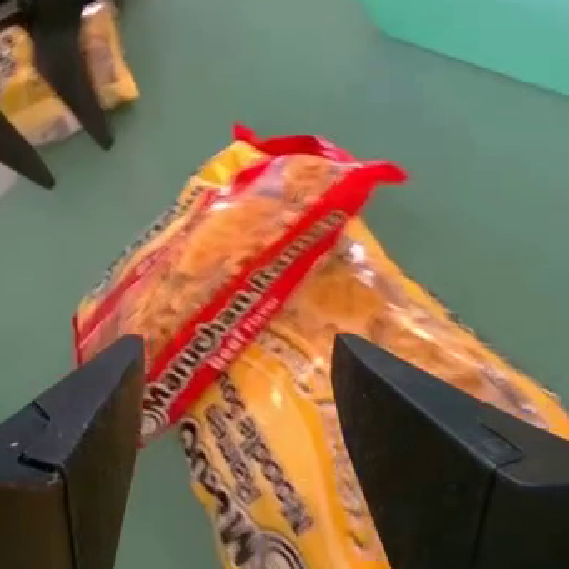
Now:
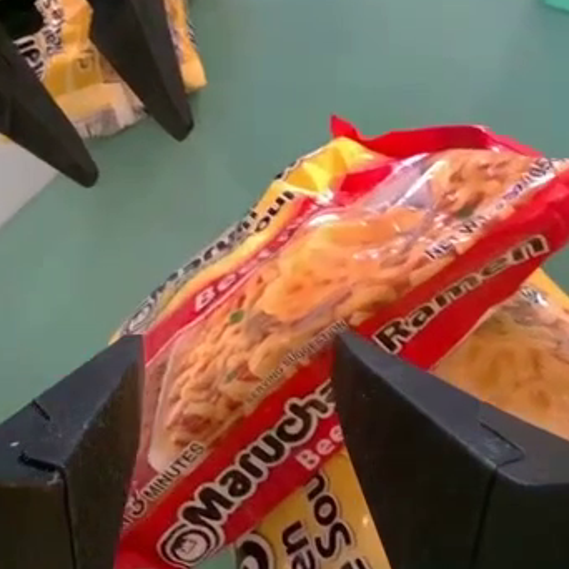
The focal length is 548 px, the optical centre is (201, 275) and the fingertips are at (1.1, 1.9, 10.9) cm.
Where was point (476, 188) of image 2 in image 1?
[304, 183]
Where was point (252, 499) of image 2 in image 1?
[184, 392]
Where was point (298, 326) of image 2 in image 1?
[201, 278]
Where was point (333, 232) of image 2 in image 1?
[223, 215]
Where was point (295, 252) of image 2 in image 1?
[200, 231]
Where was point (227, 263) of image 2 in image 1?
[159, 241]
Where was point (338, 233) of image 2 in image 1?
[226, 216]
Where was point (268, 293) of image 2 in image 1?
[184, 259]
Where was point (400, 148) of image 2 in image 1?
[275, 150]
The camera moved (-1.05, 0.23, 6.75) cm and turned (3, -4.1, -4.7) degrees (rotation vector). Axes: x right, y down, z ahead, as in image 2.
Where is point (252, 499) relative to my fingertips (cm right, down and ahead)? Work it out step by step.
Same point in image 1: (184, 392)
Lens distortion: small
Without the rotation = (184, 392) rotated by (-3, 4.1, 4.7) degrees = (212, 422)
Disparity in y = 422 - 499 = -77 px
Pixels from centre = 422 - 275 = 147 px
Depth = (focal length * move down - pixels from centre * move ahead) / disparity = (548 * 0.23 - 147 * 6.75) / (-77) = (126.04 - 992.25) / (-77) = -866.21 / (-77) = 11.2 cm
Right of the camera = (x - centre x) * depth / focal length = (252 - 201) * 11.2 / 548 = 1.0 cm
Down from the camera = (y - centre y) * depth / focal length = (499 - 275) * 11.2 / 548 = 4.6 cm
Offset = (right, down, depth) - fingertips = (1.0, 4.6, 11.2) - (1.1, 1.9, 10.9) = (-0.1, 2.7, 0.3) cm
Between the fingers? no
